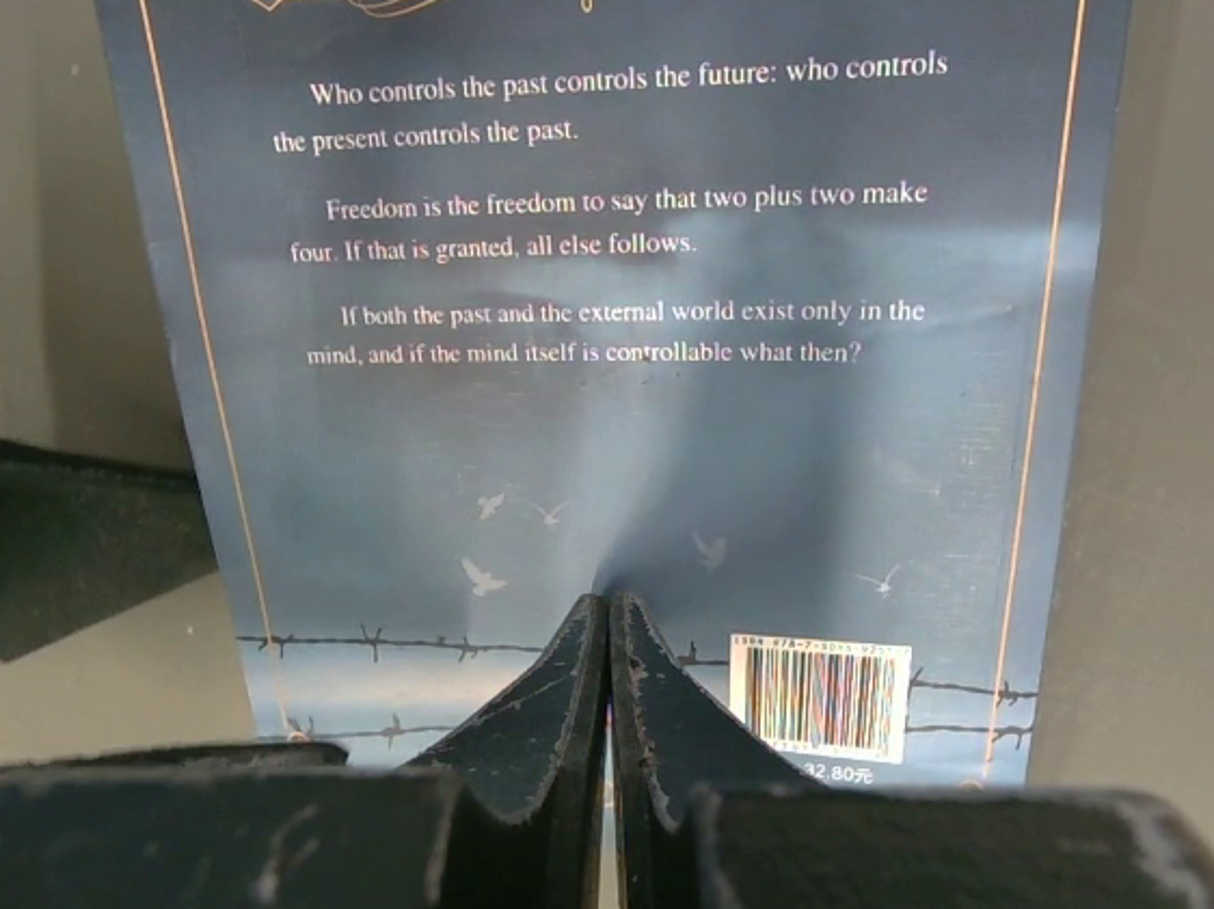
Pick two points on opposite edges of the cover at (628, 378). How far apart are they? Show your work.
Actual size ~ 14.4 cm
Opposite edges: (178, 378), (1078, 378)
Apparent size = 1078 - 178 = 900 px
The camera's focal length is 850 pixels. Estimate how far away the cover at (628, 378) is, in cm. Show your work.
Distance = focal length * actual size / apparent size = 850 * 14.4 / 900 = 13.6 cm
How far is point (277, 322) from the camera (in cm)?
13.8
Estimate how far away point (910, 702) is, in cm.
14.6
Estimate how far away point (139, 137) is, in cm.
12.9
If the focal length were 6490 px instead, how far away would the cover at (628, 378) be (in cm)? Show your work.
Distance = focal length * actual size / apparent size = 6490 * 14.4 / 900 = 103.8 cm
